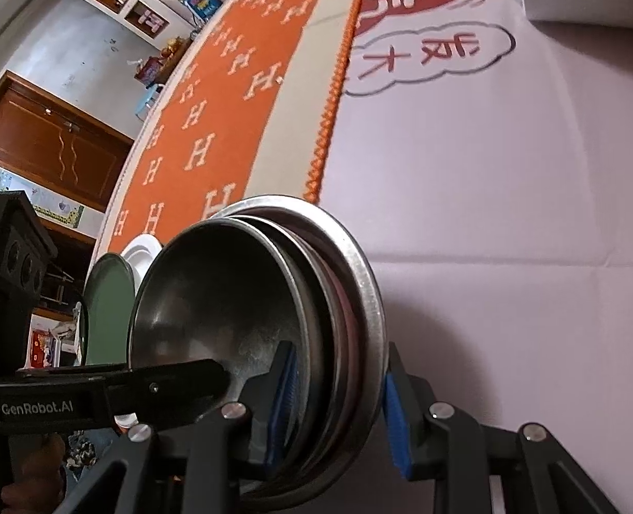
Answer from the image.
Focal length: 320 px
> Depth-wise, which is further back, the spot at pixel (160,138) or the pale pink cloth at (542,221)?
Between the spot at pixel (160,138) and the pale pink cloth at (542,221), the object deeper in the scene is the spot at pixel (160,138).
> Give the depth of the steel bowls at (211,300) relative to the camera. No need to be exact.
The steel bowls at (211,300) sits 152 millimeters from the camera.
> farther from camera: the spot at pixel (78,243) or the spot at pixel (383,451)?
Comparing the spot at pixel (78,243) with the spot at pixel (383,451), the object at greater depth is the spot at pixel (78,243).
> What is the distance between the camera and the spot at pixel (573,123)? No need to be exact.
The distance between the lens and the spot at pixel (573,123) is 127 millimeters.
> How far does the steel bowls at (211,300) sit from the pale pink cloth at (542,221)? No need to be exact.
The distance of the pale pink cloth at (542,221) from the steel bowls at (211,300) is about 172 millimeters.
> What's the straight distance from the spot at pixel (454,273) over to the spot at pixel (573,123)? No need to be exact.
Going straight from the spot at pixel (454,273) to the spot at pixel (573,123) covers 120 millimeters.
> Camera distance of the spot at pixel (454,273)? No need to be exact.
The distance between the lens and the spot at pixel (454,273) is 149 millimeters.
> The spot at pixel (93,247) is how far from the camera? No need to be exact.
The z-distance from the camera to the spot at pixel (93,247) is 2795 millimeters.
